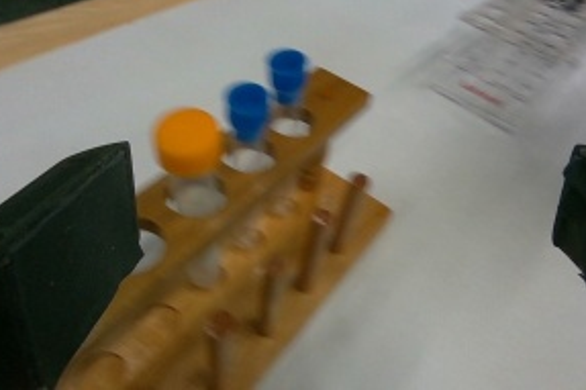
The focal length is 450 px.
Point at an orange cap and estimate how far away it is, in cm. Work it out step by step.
Location: (186, 137)
Edge pixels: (154, 143), (223, 143)
Size in pixels = 223 − 154 = 69 px
True size ≈ 2.1 cm
Depth = focal length × true size / size in pixels = 450 × 2.1 / 69 = 13.7 cm
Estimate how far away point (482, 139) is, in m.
0.35
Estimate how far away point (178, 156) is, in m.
0.13
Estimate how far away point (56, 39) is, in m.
0.41
